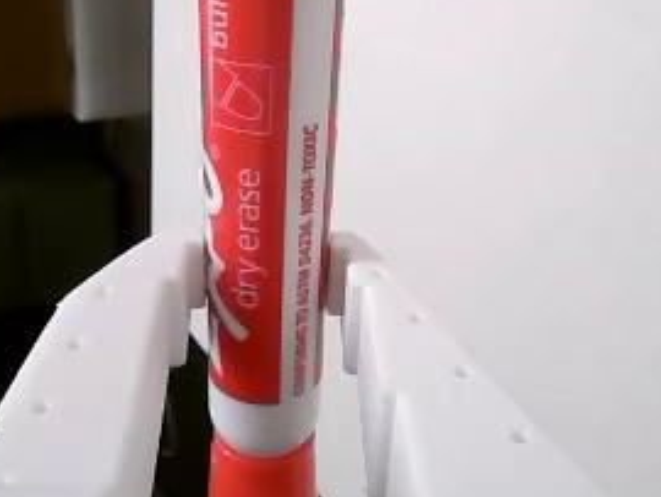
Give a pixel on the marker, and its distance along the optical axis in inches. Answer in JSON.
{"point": [275, 82], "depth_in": 4.8}
